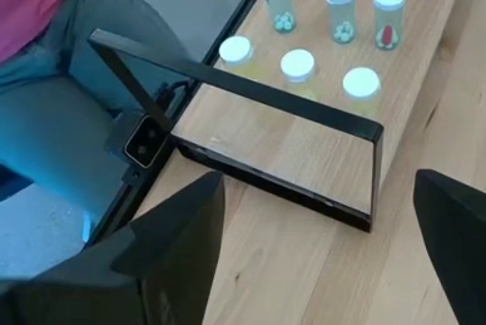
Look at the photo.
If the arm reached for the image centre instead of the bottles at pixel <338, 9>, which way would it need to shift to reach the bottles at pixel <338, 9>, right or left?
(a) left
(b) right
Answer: (b) right
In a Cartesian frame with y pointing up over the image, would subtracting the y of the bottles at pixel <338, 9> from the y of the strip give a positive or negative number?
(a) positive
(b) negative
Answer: (b) negative
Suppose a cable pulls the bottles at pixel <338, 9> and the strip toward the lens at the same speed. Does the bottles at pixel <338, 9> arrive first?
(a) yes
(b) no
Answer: (b) no
